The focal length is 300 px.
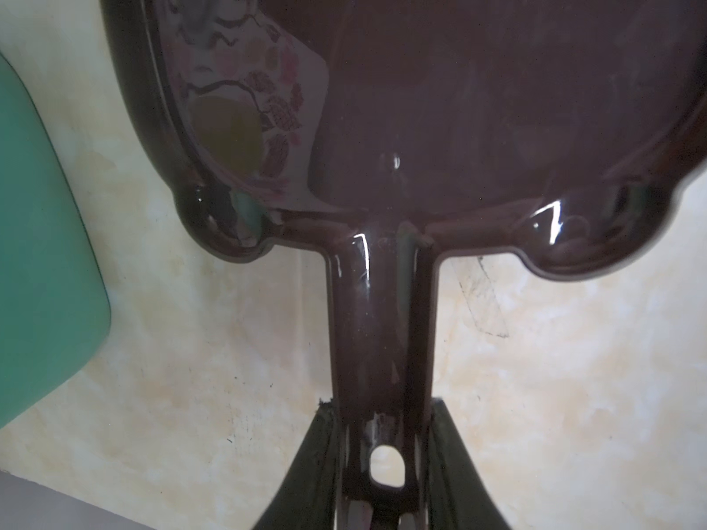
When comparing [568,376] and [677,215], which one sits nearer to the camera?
[677,215]

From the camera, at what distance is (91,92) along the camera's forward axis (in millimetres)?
139

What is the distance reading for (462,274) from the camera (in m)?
0.122

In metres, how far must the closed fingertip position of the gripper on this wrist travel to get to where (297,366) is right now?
0.080

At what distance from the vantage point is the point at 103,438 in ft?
0.818

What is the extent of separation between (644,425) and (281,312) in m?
0.174

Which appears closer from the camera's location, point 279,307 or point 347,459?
point 347,459

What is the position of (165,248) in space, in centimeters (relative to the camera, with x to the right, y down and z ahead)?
(-9.6, -0.8, 16.1)

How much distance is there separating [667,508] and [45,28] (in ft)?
1.150

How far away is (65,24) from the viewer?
0.428ft

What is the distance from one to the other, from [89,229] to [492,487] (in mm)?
255

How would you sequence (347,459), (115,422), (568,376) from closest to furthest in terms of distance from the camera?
(347,459), (568,376), (115,422)

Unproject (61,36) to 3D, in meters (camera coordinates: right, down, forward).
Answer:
(-0.124, -0.091, 0.133)

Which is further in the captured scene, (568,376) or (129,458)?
(129,458)

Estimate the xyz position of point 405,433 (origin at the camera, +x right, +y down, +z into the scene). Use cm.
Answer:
(1.4, 4.3, 8.1)

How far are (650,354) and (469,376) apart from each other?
0.235 ft

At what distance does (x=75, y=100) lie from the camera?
0.469 ft

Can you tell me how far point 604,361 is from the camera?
0.390 feet

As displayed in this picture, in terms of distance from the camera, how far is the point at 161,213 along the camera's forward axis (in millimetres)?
153

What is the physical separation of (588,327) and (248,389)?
178mm

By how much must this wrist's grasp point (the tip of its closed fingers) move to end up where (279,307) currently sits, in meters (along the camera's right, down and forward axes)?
(-0.043, -0.028, 0.059)

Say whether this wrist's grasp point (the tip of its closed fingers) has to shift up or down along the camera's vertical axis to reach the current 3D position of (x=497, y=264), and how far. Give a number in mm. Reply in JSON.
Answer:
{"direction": "up", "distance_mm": 48}

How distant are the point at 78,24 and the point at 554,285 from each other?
219mm

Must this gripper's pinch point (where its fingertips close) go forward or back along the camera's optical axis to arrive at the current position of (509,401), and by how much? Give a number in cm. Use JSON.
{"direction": "forward", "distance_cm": 4.3}

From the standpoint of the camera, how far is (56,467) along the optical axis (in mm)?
289

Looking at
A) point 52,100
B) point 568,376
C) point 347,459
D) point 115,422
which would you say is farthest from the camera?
point 115,422

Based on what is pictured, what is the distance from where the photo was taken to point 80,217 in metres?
0.166
